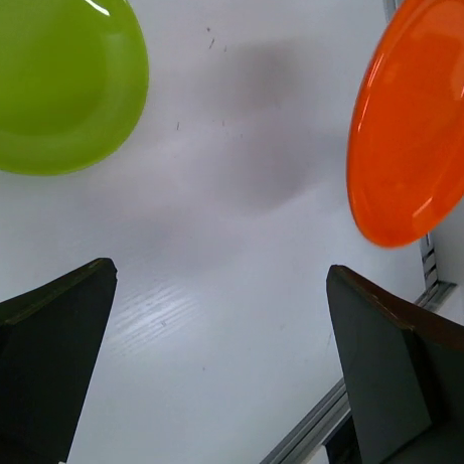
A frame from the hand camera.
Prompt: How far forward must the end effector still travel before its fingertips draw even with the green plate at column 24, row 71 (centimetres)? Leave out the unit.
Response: 14.3

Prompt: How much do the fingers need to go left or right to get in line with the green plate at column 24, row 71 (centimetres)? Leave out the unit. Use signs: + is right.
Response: -12.5

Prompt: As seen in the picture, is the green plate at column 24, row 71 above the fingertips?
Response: yes

